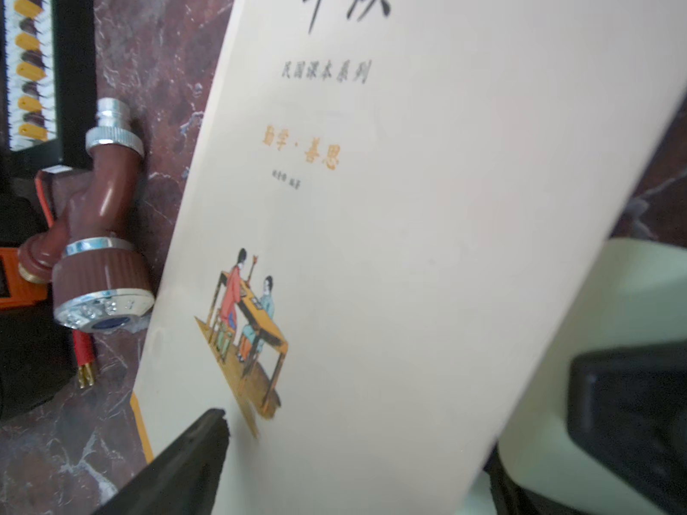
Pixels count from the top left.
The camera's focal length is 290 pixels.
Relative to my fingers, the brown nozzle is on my left.
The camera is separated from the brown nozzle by 13.7 cm.
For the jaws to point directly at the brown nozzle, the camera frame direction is up.
